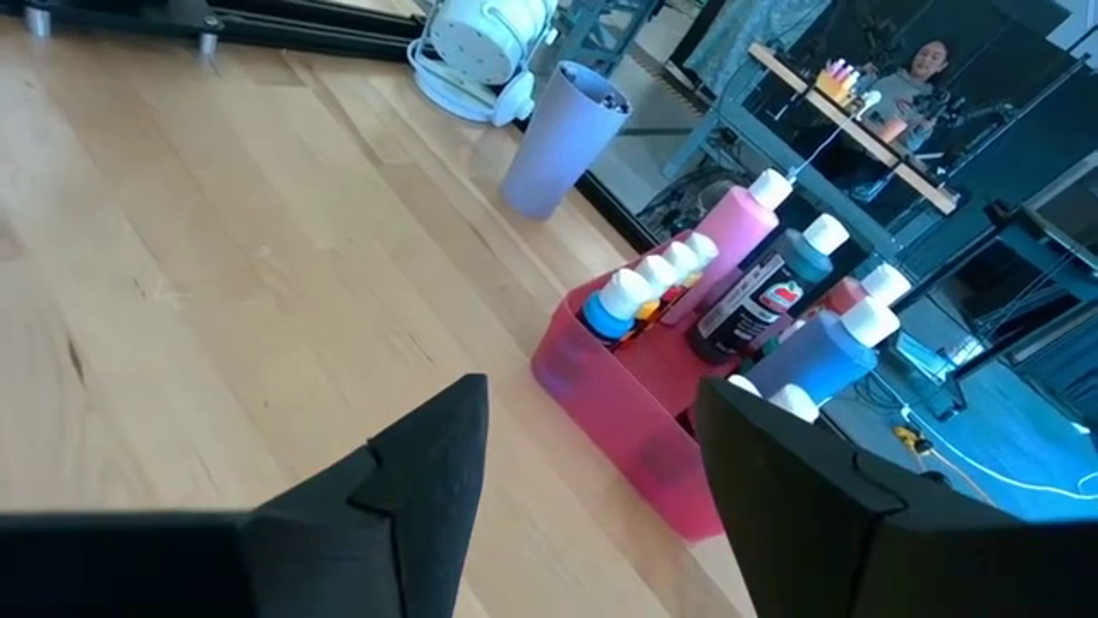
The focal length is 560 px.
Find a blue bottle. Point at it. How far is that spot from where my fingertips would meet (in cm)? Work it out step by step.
Where the fingertips would meet: at (600, 399), depth ≈ 10.9 cm
Blue bottle: at (826, 357), depth ≈ 36.7 cm
Forward = object depth − fingertip depth = 36.7 − 10.9 = 25.8 cm
Right of the fingertips ≈ 17.4 cm
Down from the fingertips ≈ 1.7 cm
Total distance = √(forward² + right² + down²) = √(25.8² + 17.4² + 1.7²) = 31.2 cm
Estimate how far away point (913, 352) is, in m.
2.965
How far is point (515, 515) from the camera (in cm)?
31.7
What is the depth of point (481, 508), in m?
0.309
